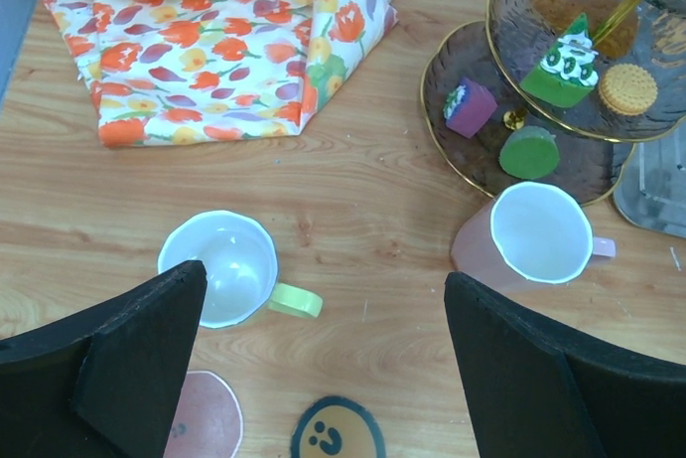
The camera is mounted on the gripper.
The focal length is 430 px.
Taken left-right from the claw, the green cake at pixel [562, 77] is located 18 centimeters right.
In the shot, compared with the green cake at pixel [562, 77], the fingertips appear lower.
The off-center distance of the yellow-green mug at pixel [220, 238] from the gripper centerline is 9 centimeters left.
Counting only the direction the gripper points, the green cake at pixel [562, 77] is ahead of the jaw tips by 22 centimeters.
